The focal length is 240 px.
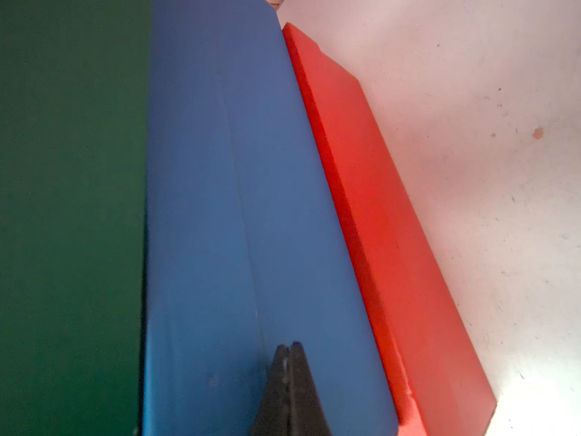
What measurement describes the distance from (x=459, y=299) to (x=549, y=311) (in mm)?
55

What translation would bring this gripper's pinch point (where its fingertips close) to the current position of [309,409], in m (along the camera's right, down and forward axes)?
(0.003, -0.004, -0.032)

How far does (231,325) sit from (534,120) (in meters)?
0.254

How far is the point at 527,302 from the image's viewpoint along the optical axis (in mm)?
179

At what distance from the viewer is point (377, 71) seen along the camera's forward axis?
29.2 cm

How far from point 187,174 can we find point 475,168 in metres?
0.233

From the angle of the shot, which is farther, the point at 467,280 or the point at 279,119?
the point at 467,280

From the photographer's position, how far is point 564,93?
6.87 inches

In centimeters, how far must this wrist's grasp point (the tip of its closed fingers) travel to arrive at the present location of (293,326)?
1.8

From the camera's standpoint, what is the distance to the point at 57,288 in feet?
0.209

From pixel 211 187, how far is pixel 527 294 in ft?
0.765

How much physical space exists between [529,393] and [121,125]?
0.288 m

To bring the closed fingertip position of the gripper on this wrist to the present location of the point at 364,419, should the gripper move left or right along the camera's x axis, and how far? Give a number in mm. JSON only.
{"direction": "right", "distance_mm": 35}

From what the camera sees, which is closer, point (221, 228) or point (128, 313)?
point (128, 313)

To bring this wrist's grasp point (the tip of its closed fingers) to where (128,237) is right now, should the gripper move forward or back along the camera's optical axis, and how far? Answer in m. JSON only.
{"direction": "back", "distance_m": 0.018}

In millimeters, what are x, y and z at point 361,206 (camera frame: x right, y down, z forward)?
(52, -8, 178)

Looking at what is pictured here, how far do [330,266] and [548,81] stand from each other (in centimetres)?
21.4

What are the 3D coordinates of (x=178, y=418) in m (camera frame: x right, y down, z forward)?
(-0.034, 0.056, 0.074)

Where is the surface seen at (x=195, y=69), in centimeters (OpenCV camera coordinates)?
(-4.6, -6.8, 12.0)

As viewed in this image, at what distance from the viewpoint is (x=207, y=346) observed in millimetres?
87

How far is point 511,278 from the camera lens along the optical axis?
0.187 meters

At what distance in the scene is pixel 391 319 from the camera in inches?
5.80

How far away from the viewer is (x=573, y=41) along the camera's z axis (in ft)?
0.569

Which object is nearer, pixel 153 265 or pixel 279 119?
pixel 153 265

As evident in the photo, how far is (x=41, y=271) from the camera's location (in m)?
0.062

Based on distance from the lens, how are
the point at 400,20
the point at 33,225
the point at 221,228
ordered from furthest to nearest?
1. the point at 400,20
2. the point at 221,228
3. the point at 33,225

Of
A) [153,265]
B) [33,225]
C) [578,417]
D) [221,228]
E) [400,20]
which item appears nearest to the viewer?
[33,225]
